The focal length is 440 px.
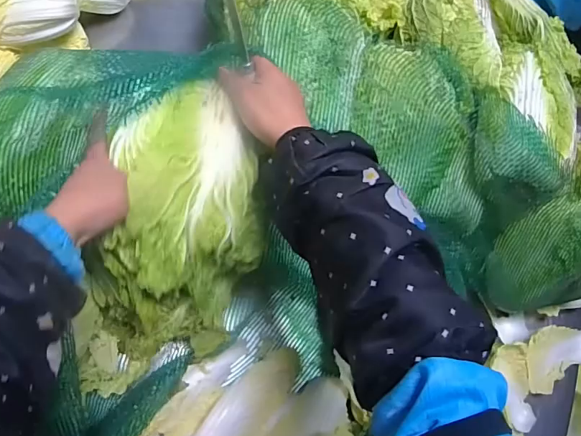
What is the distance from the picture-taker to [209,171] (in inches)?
14.79

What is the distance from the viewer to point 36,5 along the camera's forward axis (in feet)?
1.574

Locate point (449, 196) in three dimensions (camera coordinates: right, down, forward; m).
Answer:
(0.204, -0.021, 0.541)

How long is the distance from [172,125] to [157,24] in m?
0.433

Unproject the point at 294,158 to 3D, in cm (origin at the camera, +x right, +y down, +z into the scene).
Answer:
(0.3, -4.6, 33.7)

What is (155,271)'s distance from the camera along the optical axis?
361mm

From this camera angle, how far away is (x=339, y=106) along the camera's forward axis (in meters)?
0.488

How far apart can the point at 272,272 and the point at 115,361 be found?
0.858ft

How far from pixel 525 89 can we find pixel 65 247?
0.557m

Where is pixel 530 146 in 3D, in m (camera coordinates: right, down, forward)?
(0.301, -0.074, 0.489)

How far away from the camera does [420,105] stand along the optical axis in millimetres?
497

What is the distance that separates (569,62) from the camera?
2.102 ft

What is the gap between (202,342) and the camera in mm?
477

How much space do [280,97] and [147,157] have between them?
0.129m

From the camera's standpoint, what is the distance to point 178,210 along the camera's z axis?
0.358 meters

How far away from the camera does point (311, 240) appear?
0.348m

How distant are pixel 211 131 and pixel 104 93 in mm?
115
